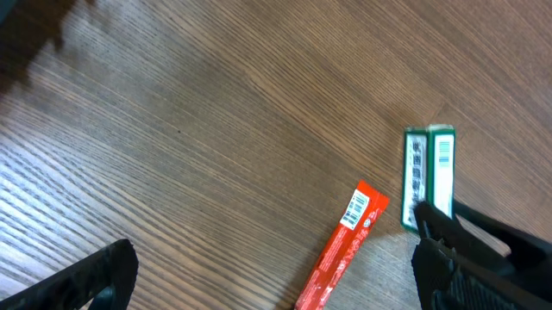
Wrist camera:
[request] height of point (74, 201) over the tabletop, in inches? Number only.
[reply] 0.0
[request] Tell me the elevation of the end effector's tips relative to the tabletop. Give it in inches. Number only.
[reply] 5.4
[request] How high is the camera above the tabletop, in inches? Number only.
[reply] 9.0
